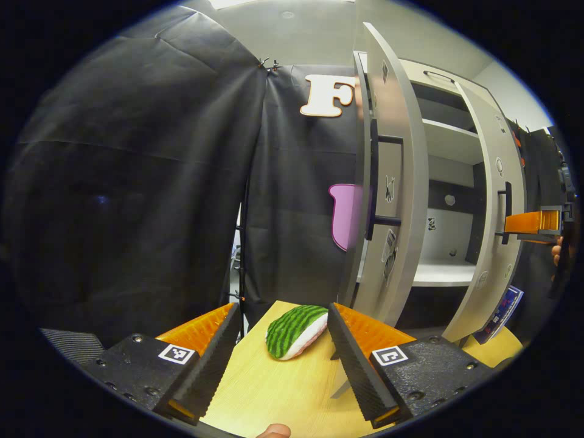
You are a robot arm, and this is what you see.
I'd like the distance from the camera to the cabinet at column 446, row 182. [mm]
Answer: 556 mm.
Please tell me the depth of pixel column 212, row 257 as seen from the camera. [mm]
Answer: 622 mm.
how far apart the cabinet at column 446, row 182 and pixel column 430, row 266
[mm]
Answer: 380 mm.
Does pixel column 217, row 88 lie farther from the camera than pixel column 155, row 194? Write 1 for yes and 0 for no.
Answer: 1
Determine whether pixel column 430, row 266 is located at a distance greater than 200 mm from the camera. Write 1 for yes and 0 for no.
Answer: 1
Which object has the greater depth, pixel column 323, row 189 or pixel column 123, row 211?
Answer: Pixel column 323, row 189.
